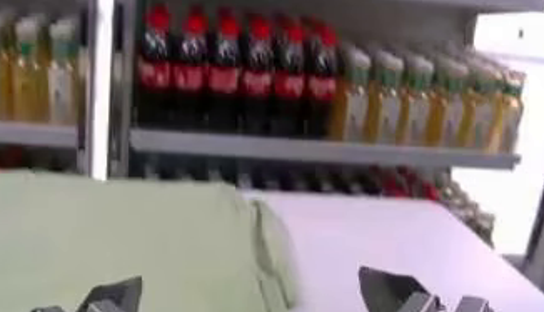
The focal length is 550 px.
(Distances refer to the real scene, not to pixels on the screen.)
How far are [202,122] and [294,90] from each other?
147 millimetres

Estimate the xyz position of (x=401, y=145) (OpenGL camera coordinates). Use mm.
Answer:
(201, 15, -878)

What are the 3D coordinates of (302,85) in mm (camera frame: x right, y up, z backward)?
(46, 107, -856)

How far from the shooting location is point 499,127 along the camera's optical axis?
0.909 metres

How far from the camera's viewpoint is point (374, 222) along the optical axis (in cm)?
56.7

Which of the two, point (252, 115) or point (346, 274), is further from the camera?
point (252, 115)

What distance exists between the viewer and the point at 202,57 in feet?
2.672

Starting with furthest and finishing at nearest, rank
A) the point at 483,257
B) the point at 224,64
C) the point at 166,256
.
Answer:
the point at 224,64 → the point at 483,257 → the point at 166,256

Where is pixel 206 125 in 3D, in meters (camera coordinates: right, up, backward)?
(-0.101, 0.045, -0.835)

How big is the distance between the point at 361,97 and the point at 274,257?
0.445 meters

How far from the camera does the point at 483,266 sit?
51.3cm

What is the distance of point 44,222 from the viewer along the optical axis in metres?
0.441

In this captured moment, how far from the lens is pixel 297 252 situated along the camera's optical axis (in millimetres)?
488

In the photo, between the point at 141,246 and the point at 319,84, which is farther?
the point at 319,84

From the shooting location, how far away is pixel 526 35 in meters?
1.905

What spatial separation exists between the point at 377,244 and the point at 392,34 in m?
0.643

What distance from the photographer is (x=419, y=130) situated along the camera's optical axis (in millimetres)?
886

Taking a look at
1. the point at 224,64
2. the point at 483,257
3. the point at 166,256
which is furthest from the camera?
the point at 224,64

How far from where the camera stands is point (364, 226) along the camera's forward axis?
556 mm

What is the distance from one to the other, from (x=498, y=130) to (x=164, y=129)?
53.2 centimetres

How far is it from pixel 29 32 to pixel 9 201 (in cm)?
37.7

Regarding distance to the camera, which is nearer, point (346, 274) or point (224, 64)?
point (346, 274)

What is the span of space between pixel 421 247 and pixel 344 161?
345mm
